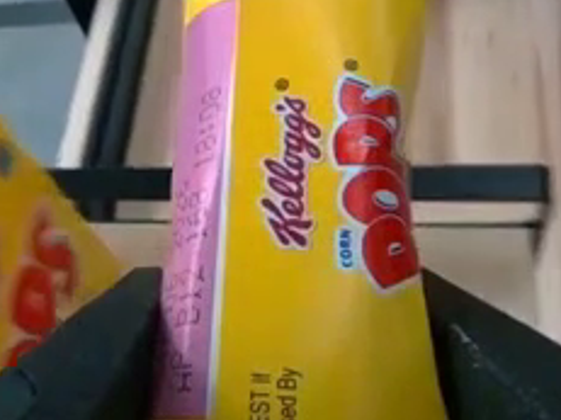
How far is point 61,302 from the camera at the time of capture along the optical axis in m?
0.177

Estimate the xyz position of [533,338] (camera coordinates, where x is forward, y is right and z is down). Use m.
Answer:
(0.085, 0.026, 0.013)

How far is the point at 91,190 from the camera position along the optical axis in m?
0.240

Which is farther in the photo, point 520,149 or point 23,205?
point 520,149

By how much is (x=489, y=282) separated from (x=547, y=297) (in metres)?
0.162

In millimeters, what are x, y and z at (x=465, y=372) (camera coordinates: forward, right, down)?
(83, 19, 17)

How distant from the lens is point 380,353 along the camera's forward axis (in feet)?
0.274

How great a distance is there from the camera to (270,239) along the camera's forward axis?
0.087 metres

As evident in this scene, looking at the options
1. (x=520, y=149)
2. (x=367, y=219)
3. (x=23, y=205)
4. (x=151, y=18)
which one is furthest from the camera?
(x=151, y=18)

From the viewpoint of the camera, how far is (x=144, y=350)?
0.278ft

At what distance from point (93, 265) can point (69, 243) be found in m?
0.014

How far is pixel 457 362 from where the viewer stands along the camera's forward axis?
8.5cm

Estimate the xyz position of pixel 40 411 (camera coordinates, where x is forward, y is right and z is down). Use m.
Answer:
(0.065, -0.020, 0.017)

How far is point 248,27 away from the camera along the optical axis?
0.318 ft

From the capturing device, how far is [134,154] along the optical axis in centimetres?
46.1

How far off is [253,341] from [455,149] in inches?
14.16

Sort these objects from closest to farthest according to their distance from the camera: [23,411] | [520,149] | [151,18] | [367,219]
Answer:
[23,411], [367,219], [520,149], [151,18]

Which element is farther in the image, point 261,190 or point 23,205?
point 23,205

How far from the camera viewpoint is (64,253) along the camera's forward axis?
18.0 centimetres

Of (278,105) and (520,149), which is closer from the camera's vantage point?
(278,105)
